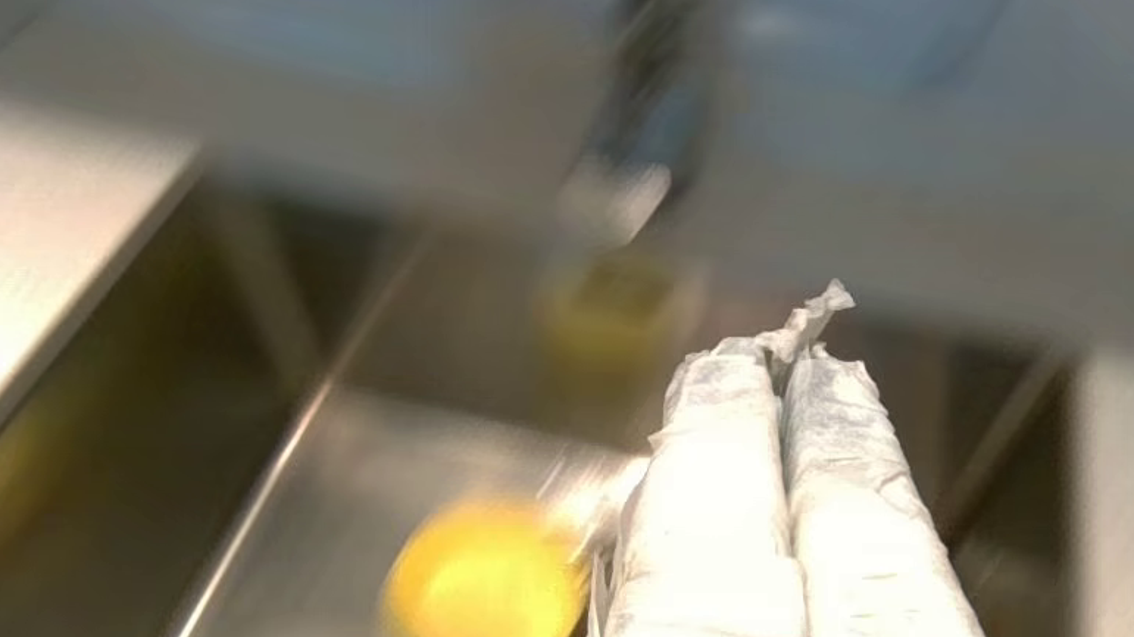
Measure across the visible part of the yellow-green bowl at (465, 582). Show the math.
Physical size ≈ 12.0 cm
Edge pixels: (401, 550), (571, 635)
Size in the image = √((571 - 401)² + (635 - 550)²) = 190 px
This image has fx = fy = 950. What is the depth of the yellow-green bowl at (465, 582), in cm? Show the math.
Distance from the camera = focal length · physical size / size in the image = 950 · 12.0 / 190 = 60.0 cm
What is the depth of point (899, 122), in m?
0.482
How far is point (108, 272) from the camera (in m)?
0.478
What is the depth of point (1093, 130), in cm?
46.0
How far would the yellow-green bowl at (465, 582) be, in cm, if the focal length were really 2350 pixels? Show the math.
Distance from the camera = focal length · physical size / size in the image = 2350 · 12.0 / 190 = 148.4 cm
